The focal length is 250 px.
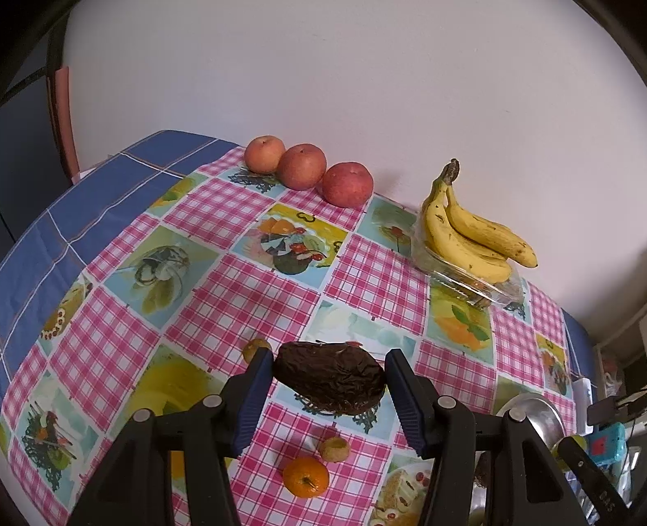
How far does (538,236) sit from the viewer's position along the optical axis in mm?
344

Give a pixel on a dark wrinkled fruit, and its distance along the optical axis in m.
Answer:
[330, 383], 0.101 m

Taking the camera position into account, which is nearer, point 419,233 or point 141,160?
point 419,233

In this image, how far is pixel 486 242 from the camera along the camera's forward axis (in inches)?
11.73

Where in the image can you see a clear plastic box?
[473, 286]

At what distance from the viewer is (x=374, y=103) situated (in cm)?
34.6

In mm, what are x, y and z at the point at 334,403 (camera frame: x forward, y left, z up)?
(102, -5, -64)

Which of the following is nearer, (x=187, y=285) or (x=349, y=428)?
(x=349, y=428)

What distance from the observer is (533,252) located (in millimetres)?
279

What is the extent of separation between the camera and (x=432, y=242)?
285 mm

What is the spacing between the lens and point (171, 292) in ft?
0.773

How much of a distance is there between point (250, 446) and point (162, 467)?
15.2 cm

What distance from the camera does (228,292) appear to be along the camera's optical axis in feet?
0.828

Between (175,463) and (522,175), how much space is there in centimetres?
58.3

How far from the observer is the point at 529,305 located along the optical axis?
0.354 meters

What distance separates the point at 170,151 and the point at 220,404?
545mm

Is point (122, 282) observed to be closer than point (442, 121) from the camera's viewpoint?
Yes

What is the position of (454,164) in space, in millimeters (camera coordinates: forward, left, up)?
(272, -164, 129)

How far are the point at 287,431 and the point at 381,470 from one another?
0.095 meters
